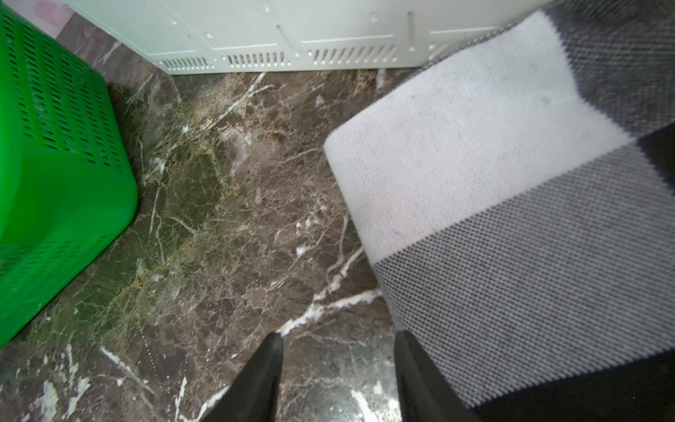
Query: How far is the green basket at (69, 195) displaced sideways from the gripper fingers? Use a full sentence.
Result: Centering the tool tip on the green basket at (69, 195) calls for a sideways translation of 201 millimetres to the left.
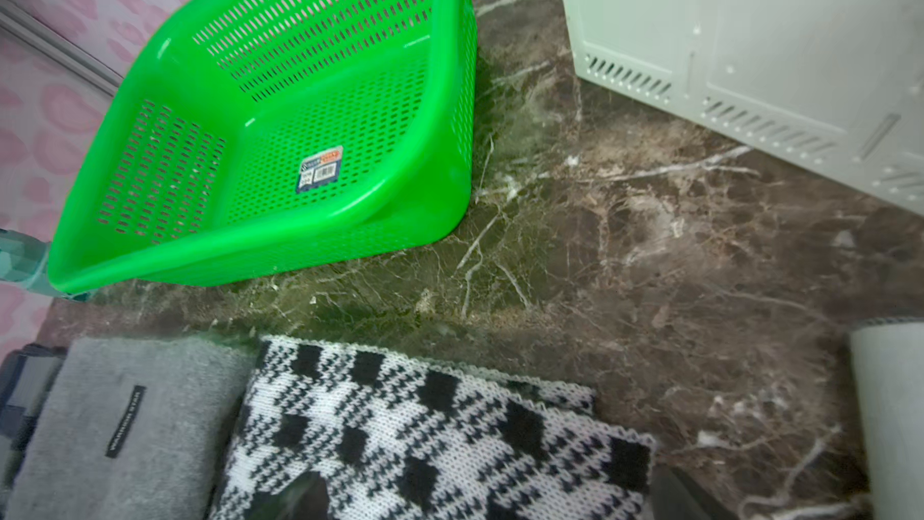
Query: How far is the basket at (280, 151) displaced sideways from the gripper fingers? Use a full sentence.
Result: Centering the tool tip on the basket at (280, 151) calls for a sideways translation of 219 millimetres to the left.
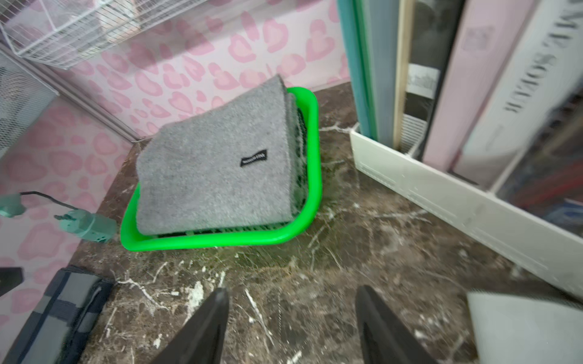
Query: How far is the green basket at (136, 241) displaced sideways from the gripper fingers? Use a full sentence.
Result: Centering the tool tip on the green basket at (136, 241) calls for a sideways translation of 258 millimetres to the left.
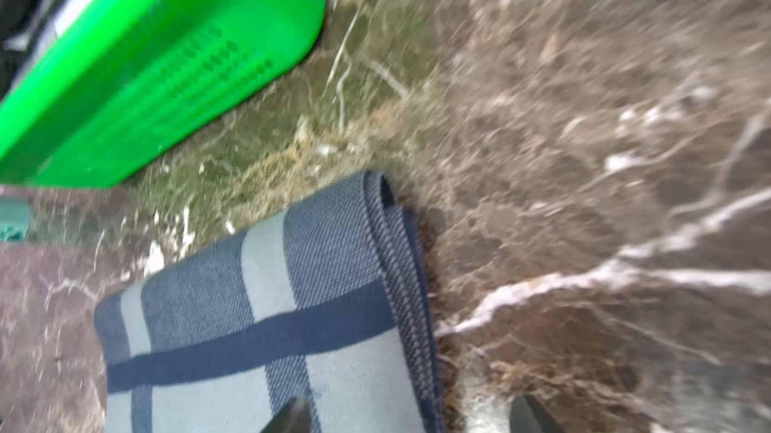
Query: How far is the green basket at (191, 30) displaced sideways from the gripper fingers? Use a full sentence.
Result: Centering the tool tip on the green basket at (191, 30) calls for a sideways translation of 106 millimetres to the left.
